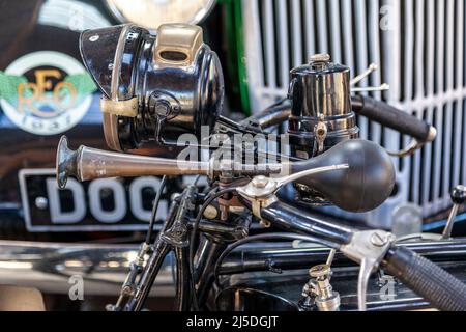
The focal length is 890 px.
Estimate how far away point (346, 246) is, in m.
0.922
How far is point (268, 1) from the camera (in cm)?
143.6
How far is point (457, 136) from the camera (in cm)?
154.5
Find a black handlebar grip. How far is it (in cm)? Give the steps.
Position in the image: (394, 118)
Opposite edges: (351, 100), (435, 136)
Apparent size = √((435 - 351)² + (136 - 100)²) = 91 px
Actual size ≈ 13.4 cm
Depth = focal length × actual size / apparent size = 890 × 13.4 / 91 = 131.1 cm
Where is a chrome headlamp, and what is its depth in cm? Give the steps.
Position in the image: (153, 82)
Opposite edges: (82, 56), (221, 107)
Apparent size = √((221 - 82)² + (107 - 56)²) = 148 px
Actual size ≈ 17.3 cm
Depth = focal length × actual size / apparent size = 890 × 17.3 / 148 = 104.0 cm
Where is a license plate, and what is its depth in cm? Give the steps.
Position in the image: (88, 202)
Opposite edges: (22, 200), (168, 204)
Apparent size = √((168 - 22)² + (204 - 200)²) = 146 px
Actual size ≈ 25.4 cm
Depth = focal length × actual size / apparent size = 890 × 25.4 / 146 = 154.8 cm
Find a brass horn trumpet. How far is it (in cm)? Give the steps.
Position in the image: (117, 165)
Opposite edges: (56, 162), (208, 168)
Apparent size = √((208 - 56)² + (168 - 162)²) = 152 px
Actual size ≈ 17.3 cm
Depth = focal length × actual size / apparent size = 890 × 17.3 / 152 = 101.3 cm
